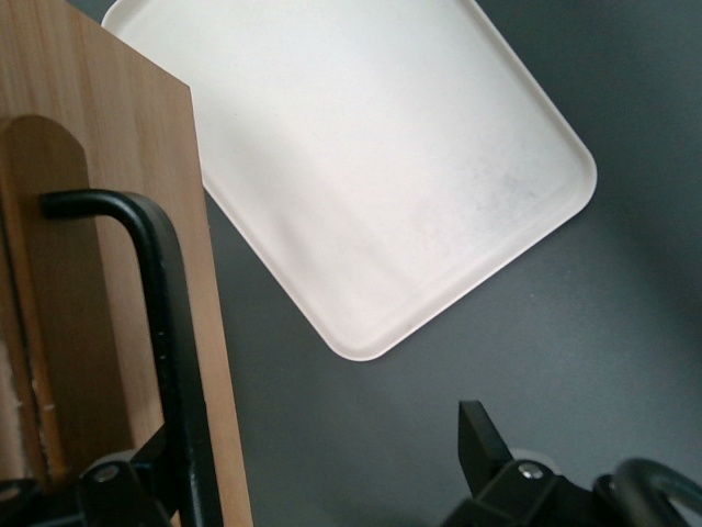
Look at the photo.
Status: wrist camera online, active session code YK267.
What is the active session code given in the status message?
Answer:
The active session code is YK267.
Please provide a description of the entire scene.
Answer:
A white, shallow tray with rounded corners lies on a dark grey surface. To the left is a light wooden panel with a curved black bar in front of it. Black mechanical parts, which appear to belong to a gripper, are visible along the bottom edge.
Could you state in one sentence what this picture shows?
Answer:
The picture shows a pale tray on a dark grey surface beside a wooden object with a black bar, with black gripper parts at the lower edge.
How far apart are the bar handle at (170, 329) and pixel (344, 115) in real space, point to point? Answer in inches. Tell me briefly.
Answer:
About 11.5in apart.
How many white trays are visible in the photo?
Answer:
One tray.
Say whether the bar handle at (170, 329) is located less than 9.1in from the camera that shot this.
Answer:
Yes.
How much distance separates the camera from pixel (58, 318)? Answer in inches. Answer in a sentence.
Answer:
I'd estimate 4.7in.
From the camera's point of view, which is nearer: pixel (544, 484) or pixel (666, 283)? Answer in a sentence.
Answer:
It's pixel (544, 484).
